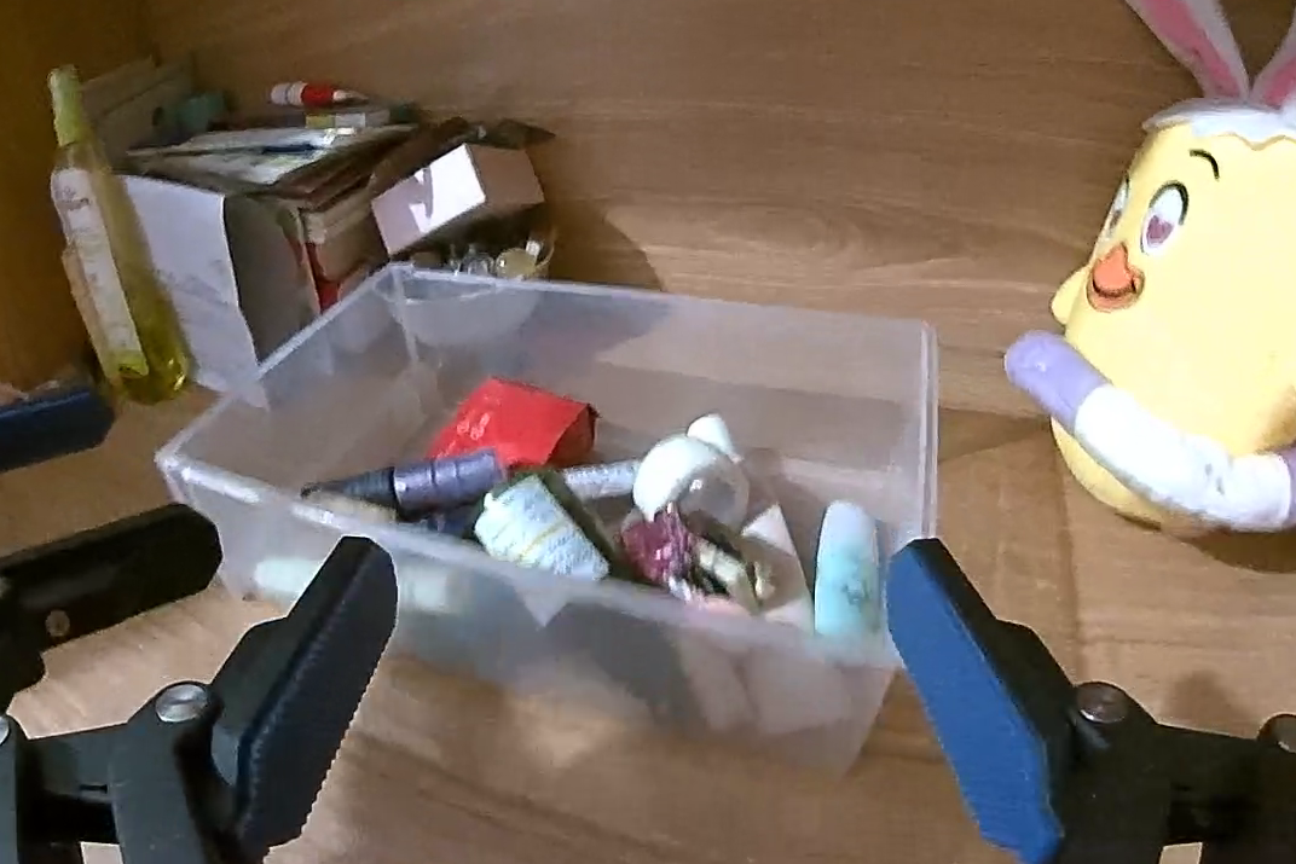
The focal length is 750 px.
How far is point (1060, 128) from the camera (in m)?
0.319
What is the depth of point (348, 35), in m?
0.432
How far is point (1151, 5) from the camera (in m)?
0.249
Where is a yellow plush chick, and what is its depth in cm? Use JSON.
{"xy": [1210, 317], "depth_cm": 20.3}
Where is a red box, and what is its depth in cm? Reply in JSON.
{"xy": [532, 425], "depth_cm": 32.1}
